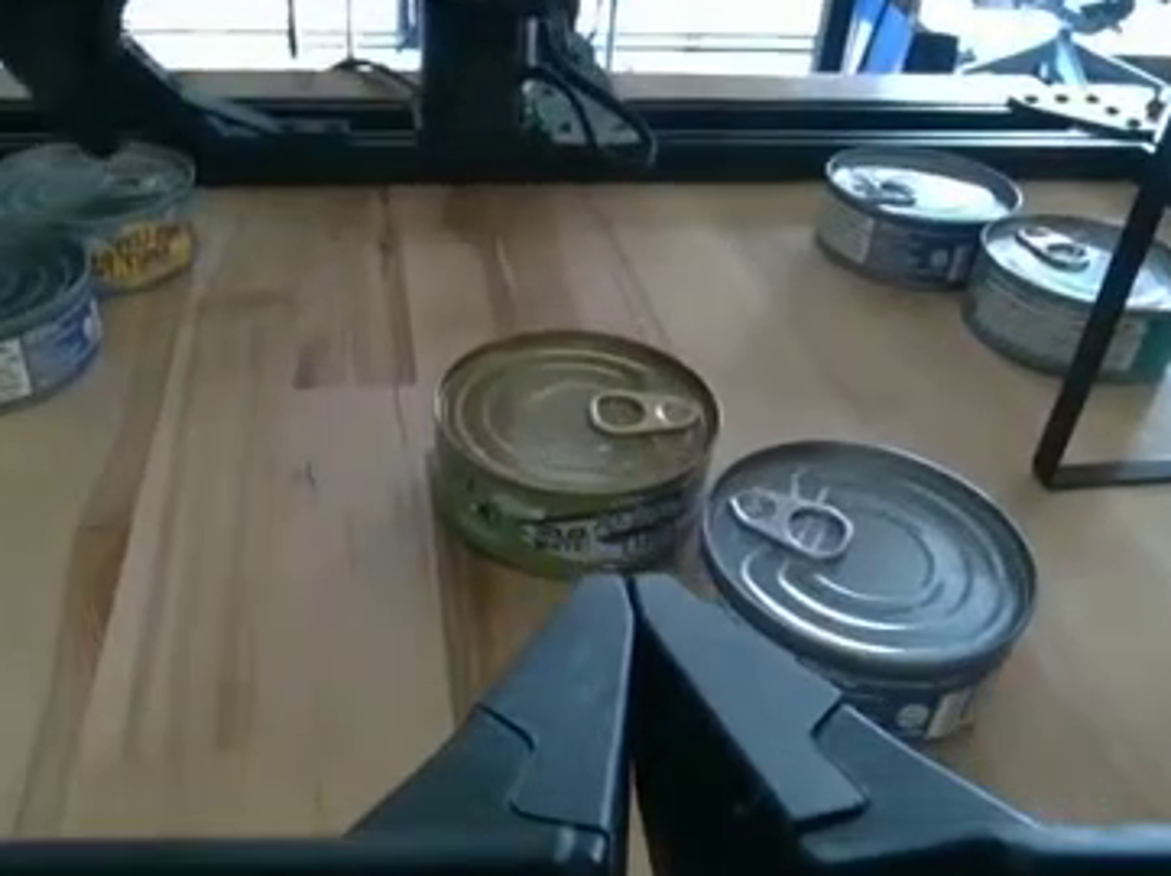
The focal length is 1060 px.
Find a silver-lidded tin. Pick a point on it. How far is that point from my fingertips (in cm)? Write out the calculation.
Where the fingertips would meet: pixel (645, 619), depth ~ 10.9 cm
Silver-lidded tin: pixel (870, 556), depth ~ 27.1 cm
Forward = object depth - fingertip depth = 27.1 - 10.9 = 16.2 cm
Right of the fingertips ~ 7.4 cm
Down from the fingertips ~ 1.2 cm
Total distance = sqrt(forward**2 + right**2 + down**2) = sqrt(16.2**2 + 7.4**2 + 1.2**2) = 17.9 cm
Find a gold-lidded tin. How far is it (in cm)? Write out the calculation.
Location: (579, 442)
Opposite edges: (433, 455), (708, 455)
Span in the image = 708 - 433 = 275 px
True span ~ 7.9 cm
Distance = focal length * true span / span in the image = 1060 * 7.9 / 275 = 30.5 cm
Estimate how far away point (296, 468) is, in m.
0.337
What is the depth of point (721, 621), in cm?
9.3
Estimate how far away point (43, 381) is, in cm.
35.2
